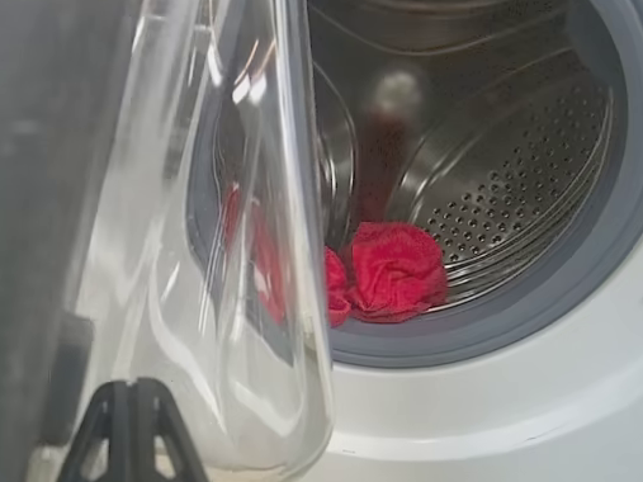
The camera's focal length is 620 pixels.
Question: Estimate the camera's range to point <637, 291>. Measure in centimetres. Round it.
Answer: Approx. 48cm.

Question: Find the depth of point <637, 216>. Measure in centimetres. Round it.
Answer: Approx. 47cm.

Question: How far into the scene is point <358, 112>, counting from the camera (centimetres)? Round it.
Answer: Approx. 74cm.

Question: Looking at this photo, what's the depth of point <534, 272> (centimetres)? Round it.
Answer: Approx. 50cm.

